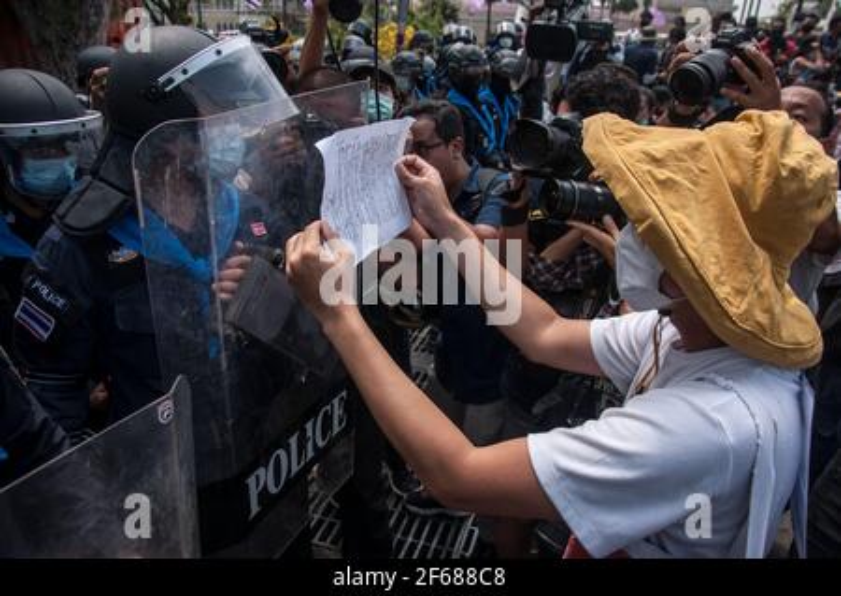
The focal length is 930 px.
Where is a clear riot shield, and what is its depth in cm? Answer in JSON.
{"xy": [253, 327], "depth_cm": 163.5}
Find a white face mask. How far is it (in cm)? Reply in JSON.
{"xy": [638, 273], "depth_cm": 159.1}
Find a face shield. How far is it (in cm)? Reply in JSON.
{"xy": [225, 77], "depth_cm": 183.6}
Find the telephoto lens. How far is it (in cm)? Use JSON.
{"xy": [578, 200], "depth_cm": 211.9}
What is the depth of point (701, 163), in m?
1.479
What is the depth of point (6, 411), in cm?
161.5
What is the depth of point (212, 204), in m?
1.501
